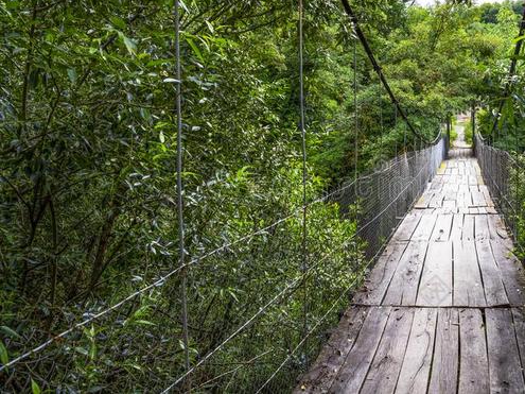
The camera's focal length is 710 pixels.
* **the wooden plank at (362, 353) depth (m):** 4.76
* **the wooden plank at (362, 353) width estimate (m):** 0.15
